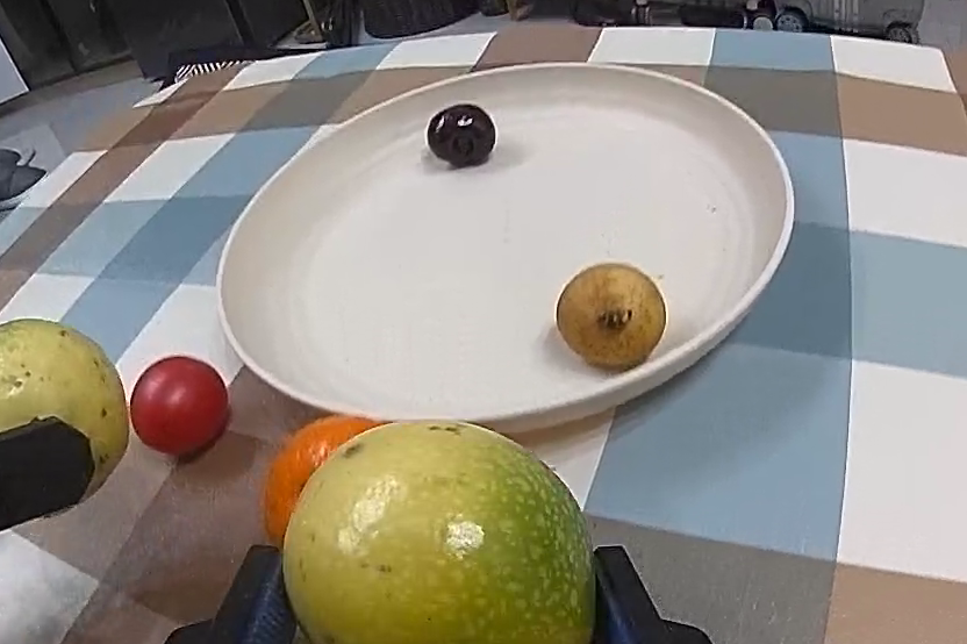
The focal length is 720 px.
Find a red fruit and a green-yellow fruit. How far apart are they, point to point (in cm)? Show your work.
Red fruit: at (179, 401), depth ≈ 20.7 cm
Green-yellow fruit: at (437, 553), depth ≈ 9.4 cm
Gap in the image plane ≈ 8.0 cm
Depth gap = 20.7 − 9.4 = 11.3 cm
Distance = √(gap in the image plane² + depth gap²) = √(8.0² + 11.3²) = 13.8 cm
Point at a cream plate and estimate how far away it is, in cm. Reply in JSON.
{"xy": [386, 281], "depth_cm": 25.1}
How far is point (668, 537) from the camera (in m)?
0.163
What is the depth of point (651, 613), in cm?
9.6
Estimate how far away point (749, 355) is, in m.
0.191
